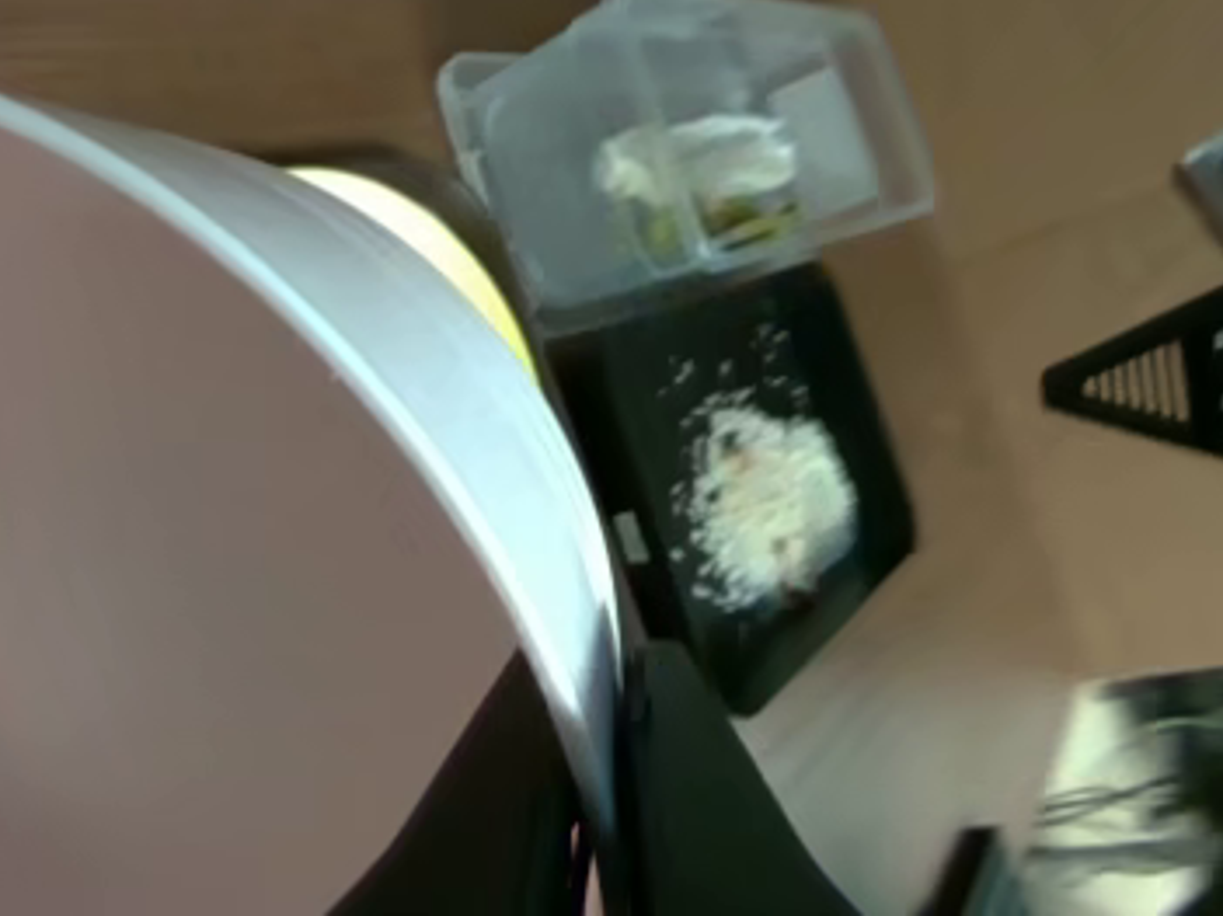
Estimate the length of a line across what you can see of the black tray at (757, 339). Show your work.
Actual size ≈ 19.9 cm
Opposite edges: (683, 303), (810, 657)
Size in the image = sqrt((810 - 683)^2 + (657 - 303)^2) = 376 px
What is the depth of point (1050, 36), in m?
0.935
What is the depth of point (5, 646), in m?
0.113
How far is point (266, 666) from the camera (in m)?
0.114
